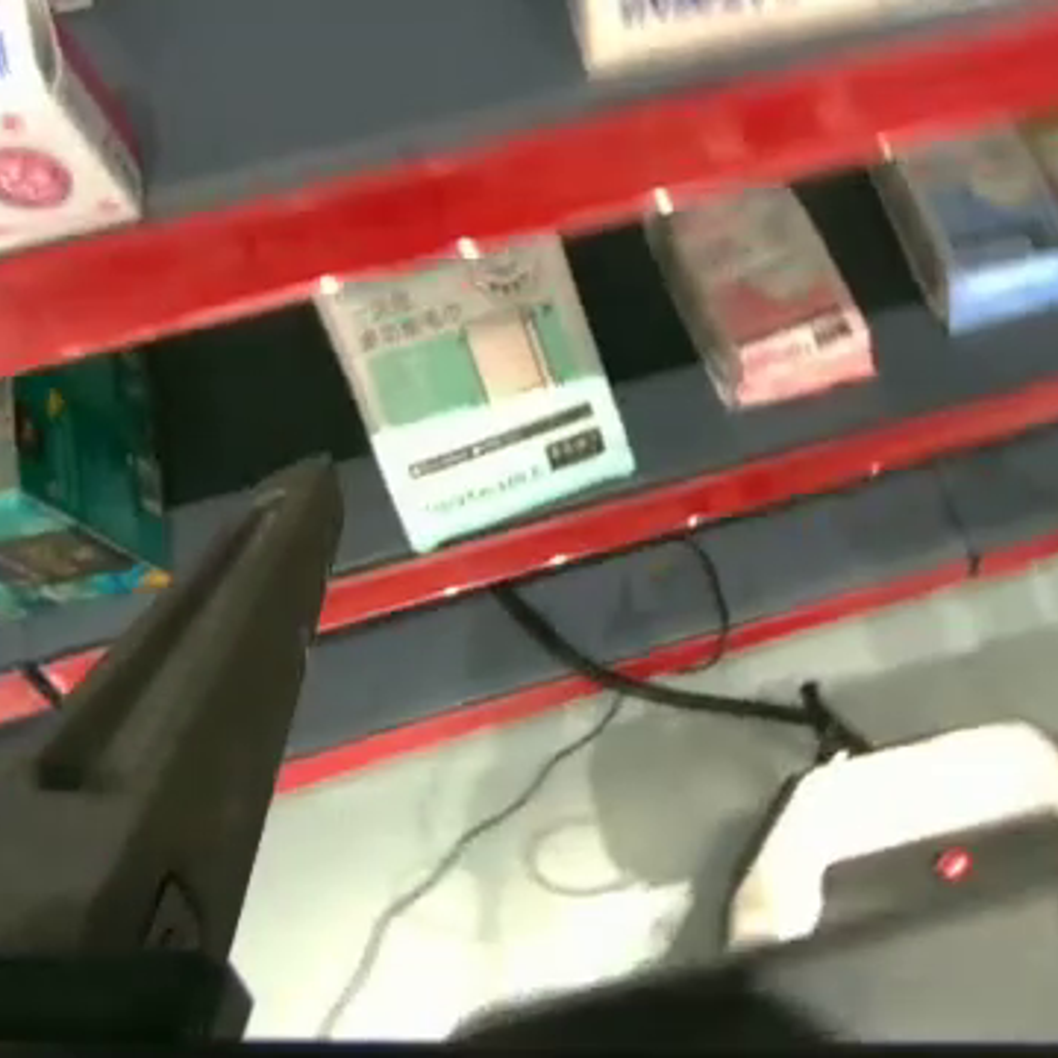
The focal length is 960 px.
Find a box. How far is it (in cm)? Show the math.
Location: (462, 342)
Opposite edges: (366, 421), (589, 337)
Apparent size = √((589 − 366)² + (421 − 337)²) = 238 px
True size ≈ 17.4 cm
Depth = focal length × true size / apparent size = 960 × 17.4 / 238 = 70.2 cm
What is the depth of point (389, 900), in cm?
114.5
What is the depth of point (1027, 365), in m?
0.800
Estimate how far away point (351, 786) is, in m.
1.162
